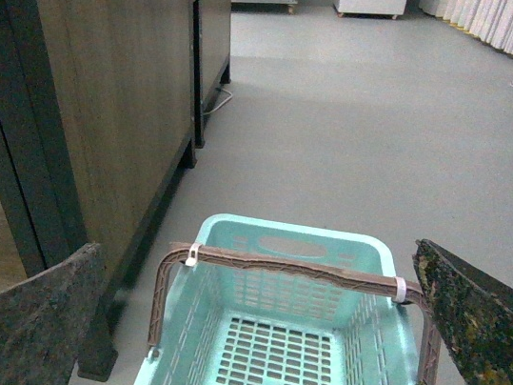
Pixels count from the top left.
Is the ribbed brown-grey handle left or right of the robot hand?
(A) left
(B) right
(B)
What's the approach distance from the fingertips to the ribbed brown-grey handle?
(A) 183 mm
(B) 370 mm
(A)
